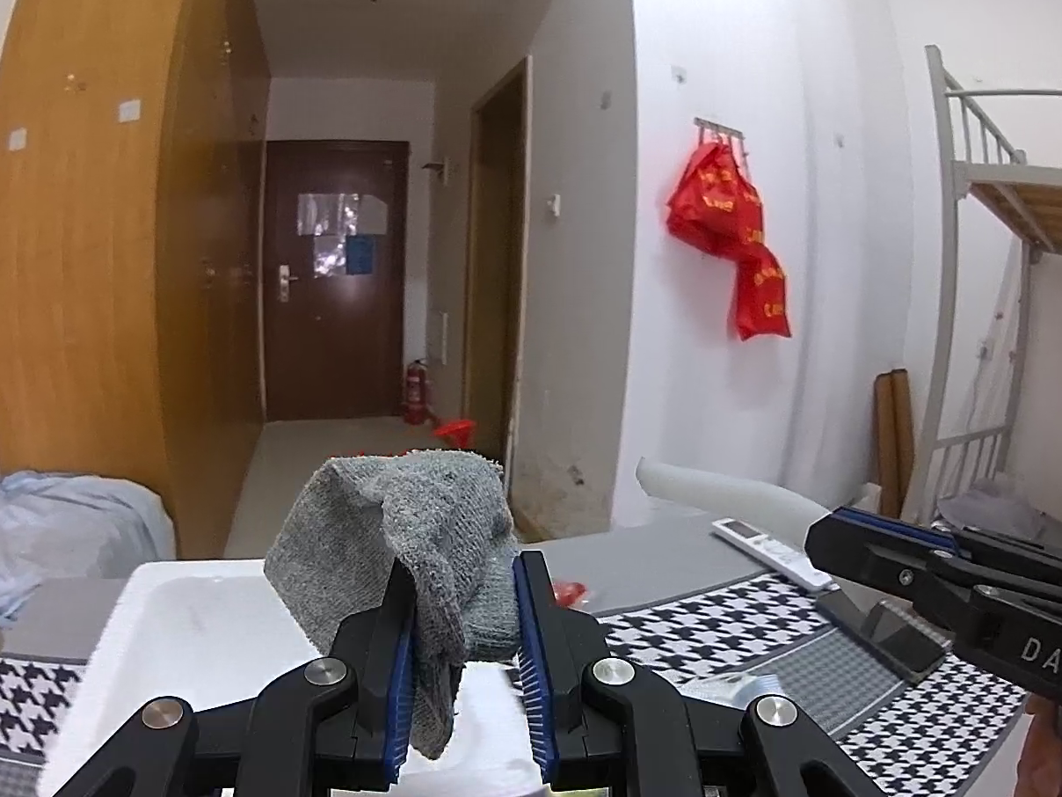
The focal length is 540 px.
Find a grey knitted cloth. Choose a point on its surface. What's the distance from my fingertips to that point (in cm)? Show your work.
Where the fingertips would meet: pixel (465, 568), depth ≈ 13.1 cm
Grey knitted cloth: pixel (410, 529), depth ≈ 9.5 cm
Ahead = object depth - fingertip depth = 9.5 - 13.1 = -3.6 cm
Right of the fingertips ≈ -1.0 cm
Down from the fingertips ≈ -1.7 cm
Straight-line distance = √(ahead² + right² + down²) = √((-3.6)² + (-1.0)² + (-1.7)²) = 4.1 cm
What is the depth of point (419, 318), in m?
3.943
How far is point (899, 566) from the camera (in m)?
0.120
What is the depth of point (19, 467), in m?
1.173
